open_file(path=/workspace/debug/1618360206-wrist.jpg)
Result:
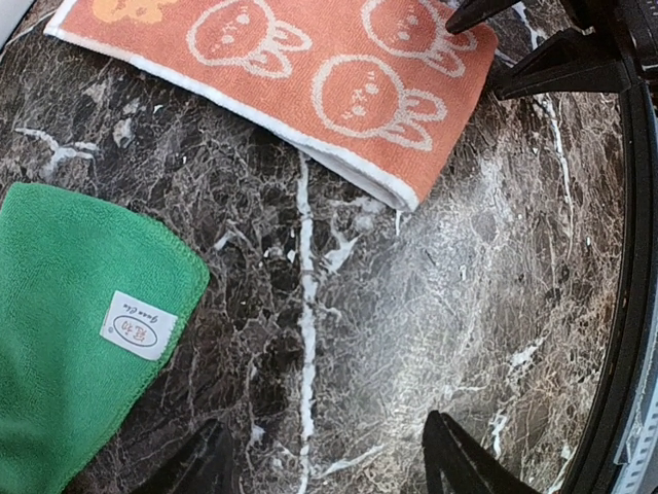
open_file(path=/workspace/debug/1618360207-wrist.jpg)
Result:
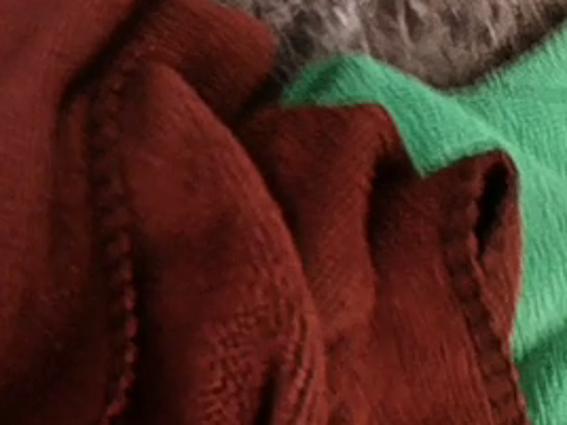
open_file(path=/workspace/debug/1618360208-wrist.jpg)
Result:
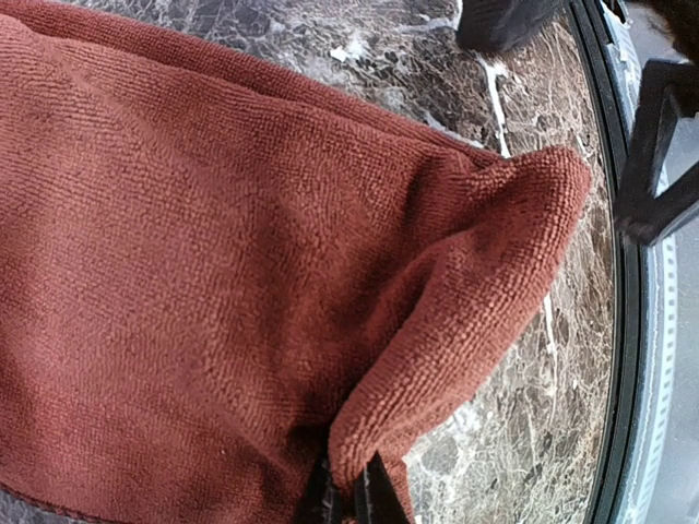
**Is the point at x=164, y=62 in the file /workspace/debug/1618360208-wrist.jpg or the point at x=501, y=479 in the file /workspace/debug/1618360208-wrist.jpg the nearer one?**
the point at x=164, y=62 in the file /workspace/debug/1618360208-wrist.jpg

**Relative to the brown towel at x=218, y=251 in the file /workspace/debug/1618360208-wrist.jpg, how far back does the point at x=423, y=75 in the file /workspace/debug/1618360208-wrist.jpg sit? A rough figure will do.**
45 mm

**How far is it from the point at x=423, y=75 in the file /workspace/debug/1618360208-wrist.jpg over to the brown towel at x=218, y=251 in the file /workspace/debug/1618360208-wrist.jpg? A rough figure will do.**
106 mm

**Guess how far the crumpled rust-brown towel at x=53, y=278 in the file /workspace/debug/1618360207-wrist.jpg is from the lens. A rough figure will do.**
102 mm

